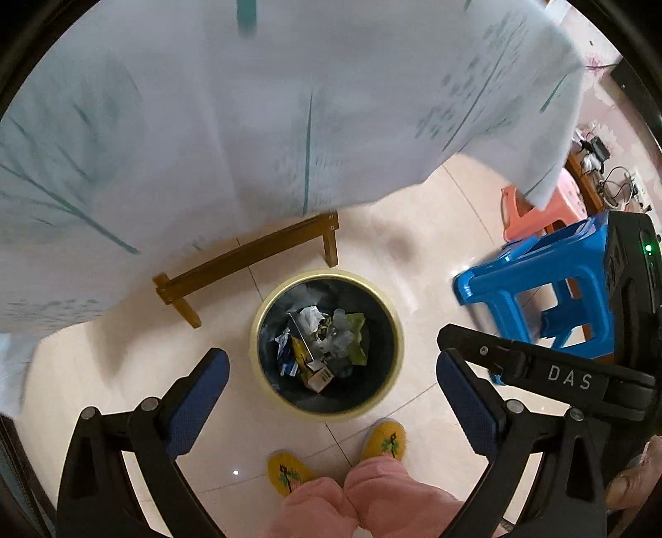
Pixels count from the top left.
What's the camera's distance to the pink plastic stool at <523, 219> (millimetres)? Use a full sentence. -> The distance between the camera and the pink plastic stool at <523, 219> comes out to 710 millimetres.
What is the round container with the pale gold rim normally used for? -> Holding rubbish
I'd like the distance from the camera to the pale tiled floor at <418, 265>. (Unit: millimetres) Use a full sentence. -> The pale tiled floor at <418, 265> has a depth from the camera of 710 millimetres.
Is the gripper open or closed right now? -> Open
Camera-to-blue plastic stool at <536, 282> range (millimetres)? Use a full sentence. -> The blue plastic stool at <536, 282> appears at a camera distance of 440 millimetres.
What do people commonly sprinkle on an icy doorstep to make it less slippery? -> Salt
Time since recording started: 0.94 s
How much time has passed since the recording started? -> 0.94 seconds have passed since the recording started.
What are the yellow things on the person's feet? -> Slippers
